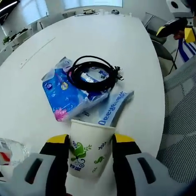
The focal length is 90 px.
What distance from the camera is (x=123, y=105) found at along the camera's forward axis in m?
0.175

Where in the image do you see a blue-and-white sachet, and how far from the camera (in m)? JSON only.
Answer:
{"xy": [115, 108], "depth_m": 0.149}

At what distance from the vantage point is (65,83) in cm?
17.4

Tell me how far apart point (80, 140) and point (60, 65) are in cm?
19.5

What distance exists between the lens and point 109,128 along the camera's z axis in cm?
9.6

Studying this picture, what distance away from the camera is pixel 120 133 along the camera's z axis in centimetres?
14.9

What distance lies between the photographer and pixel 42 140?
0.139 metres

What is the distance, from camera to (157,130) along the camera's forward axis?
5.73 inches

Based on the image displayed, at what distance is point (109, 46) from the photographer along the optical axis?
28.5 centimetres

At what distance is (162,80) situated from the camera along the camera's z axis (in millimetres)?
208

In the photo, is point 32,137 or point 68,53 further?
point 68,53

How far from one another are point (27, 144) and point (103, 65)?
0.904 feet

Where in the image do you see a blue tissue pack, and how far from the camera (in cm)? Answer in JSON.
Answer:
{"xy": [65, 92], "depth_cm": 16.7}

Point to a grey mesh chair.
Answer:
[190,114]

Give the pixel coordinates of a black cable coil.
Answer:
(92, 73)

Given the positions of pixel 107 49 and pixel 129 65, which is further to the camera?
pixel 107 49

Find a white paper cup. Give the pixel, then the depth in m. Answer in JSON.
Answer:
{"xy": [85, 153], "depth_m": 0.082}

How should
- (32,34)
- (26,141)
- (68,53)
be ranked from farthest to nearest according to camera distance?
(32,34), (68,53), (26,141)

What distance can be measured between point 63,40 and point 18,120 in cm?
40.4

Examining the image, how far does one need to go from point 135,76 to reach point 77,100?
165 millimetres

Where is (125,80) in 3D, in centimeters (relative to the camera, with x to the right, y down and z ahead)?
(6.9, -4.2, 20.5)

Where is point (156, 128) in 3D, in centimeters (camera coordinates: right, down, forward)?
(12.8, 6.5, 14.8)
